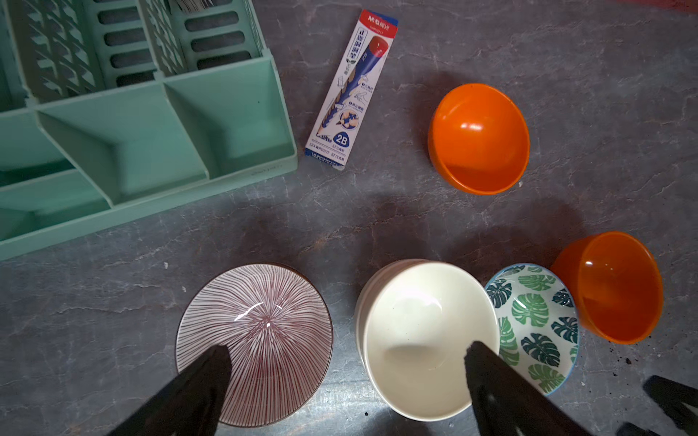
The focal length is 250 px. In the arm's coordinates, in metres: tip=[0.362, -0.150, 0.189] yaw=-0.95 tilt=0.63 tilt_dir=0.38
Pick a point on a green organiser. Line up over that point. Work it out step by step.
Green organiser: at (139, 126)
Going straight down, the gripper lands at: (325, 302)
Gap right in the image ≈ -0.160 m
Gap up in the image ≈ 0.139 m
Image right, in the arm's axes = (cos(yaw), sin(yaw)) = (cos(-0.95), sin(-0.95)) = (0.582, -0.813)
Image up, in the arm's axes = (-sin(yaw), cos(yaw)) = (0.813, 0.582)
Move = gap right * image right + gap up * image up = -0.160 * (0.582, -0.813) + 0.139 * (0.813, 0.582) = (0.020, 0.211) m
Target = tip + move = (0.362, -0.150) + (0.020, 0.211) = (0.382, 0.061) m
Length of the move = sqrt(0.020^2 + 0.211^2) = 0.212 m
Already lined up (within 0.02 m)? 0.212 >= 0.02, so no
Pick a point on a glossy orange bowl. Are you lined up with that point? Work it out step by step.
Glossy orange bowl: at (478, 130)
Going straight down, the gripper lands at: (325, 302)
Gap right in the image ≈ 0.185 m
Gap up in the image ≈ 0.170 m
Image right, in the arm's axes = (cos(yaw), sin(yaw)) = (cos(-0.95), sin(-0.95)) = (0.582, -0.813)
Image up, in the arm's axes = (-sin(yaw), cos(yaw)) = (0.813, 0.582)
Move = gap right * image right + gap up * image up = 0.185 * (0.582, -0.813) + 0.170 * (0.813, 0.582) = (0.246, -0.051) m
Target = tip + move = (0.362, -0.150) + (0.246, -0.051) = (0.608, -0.201) m
Length of the move = sqrt(0.246^2 + (-0.051)^2) = 0.251 m
Lined up (within 0.02 m)? 0.251 >= 0.02, so no
